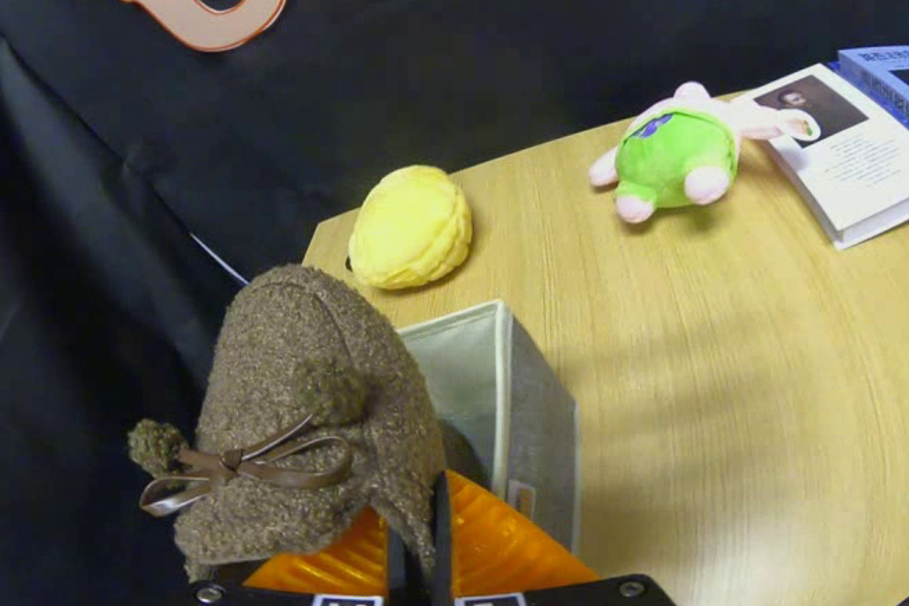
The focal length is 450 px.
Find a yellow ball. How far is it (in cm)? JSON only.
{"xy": [412, 228], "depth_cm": 49.9}
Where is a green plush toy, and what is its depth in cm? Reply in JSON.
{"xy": [669, 161], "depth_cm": 35.2}
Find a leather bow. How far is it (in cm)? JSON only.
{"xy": [251, 459], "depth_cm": 11.4}
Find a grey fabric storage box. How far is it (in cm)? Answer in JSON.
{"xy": [503, 401], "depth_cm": 21.3}
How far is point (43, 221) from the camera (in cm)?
65.7
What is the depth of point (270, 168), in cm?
82.5
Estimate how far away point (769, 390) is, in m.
0.264
